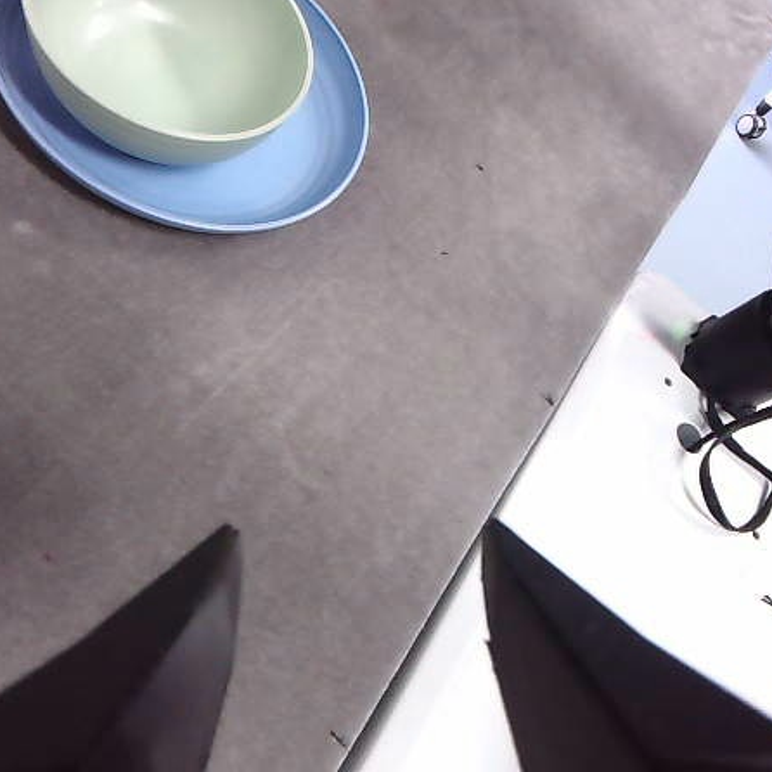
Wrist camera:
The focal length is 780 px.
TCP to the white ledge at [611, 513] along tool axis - 28.3 cm.
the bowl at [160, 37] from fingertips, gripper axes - Left: 11.4 cm, up: 8.4 cm, forward: 36.7 cm.
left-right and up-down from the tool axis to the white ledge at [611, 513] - Right: 13.9 cm, down: 16.9 cm.
